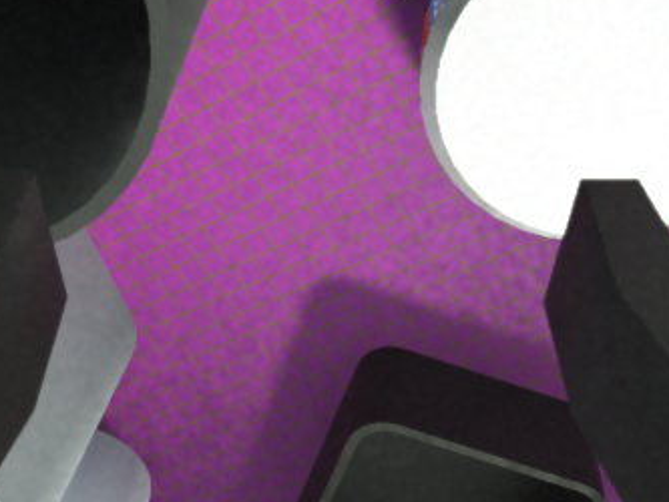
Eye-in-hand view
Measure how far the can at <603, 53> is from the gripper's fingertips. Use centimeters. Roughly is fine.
11 cm
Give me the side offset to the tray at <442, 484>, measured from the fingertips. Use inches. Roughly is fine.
right: 2 in
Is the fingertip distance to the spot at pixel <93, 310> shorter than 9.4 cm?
nope
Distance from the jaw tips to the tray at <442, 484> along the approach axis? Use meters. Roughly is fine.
0.08 m
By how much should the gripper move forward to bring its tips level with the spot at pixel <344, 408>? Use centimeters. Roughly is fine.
8 cm
